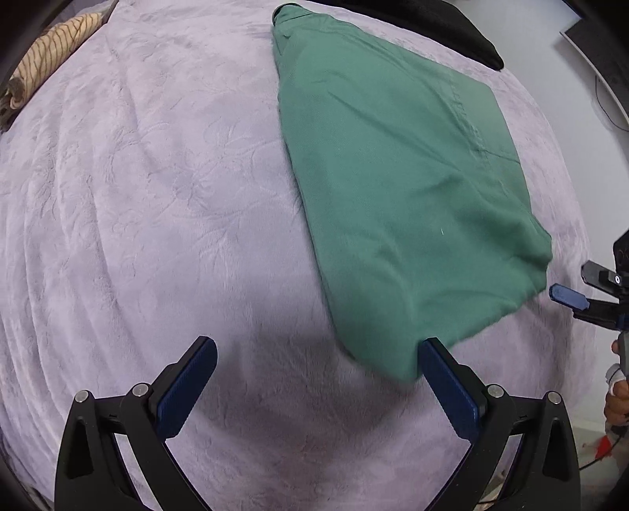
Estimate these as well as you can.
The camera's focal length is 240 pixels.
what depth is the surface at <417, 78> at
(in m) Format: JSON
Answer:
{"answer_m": 0.153}
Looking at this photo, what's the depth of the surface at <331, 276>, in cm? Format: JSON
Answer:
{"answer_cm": 13.8}
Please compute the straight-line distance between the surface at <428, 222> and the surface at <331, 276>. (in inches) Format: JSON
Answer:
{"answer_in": 2.8}
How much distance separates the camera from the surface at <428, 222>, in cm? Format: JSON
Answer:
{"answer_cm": 14.3}
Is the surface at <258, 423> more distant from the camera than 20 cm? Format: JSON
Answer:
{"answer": false}
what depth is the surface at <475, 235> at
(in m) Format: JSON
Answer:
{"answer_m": 0.150}
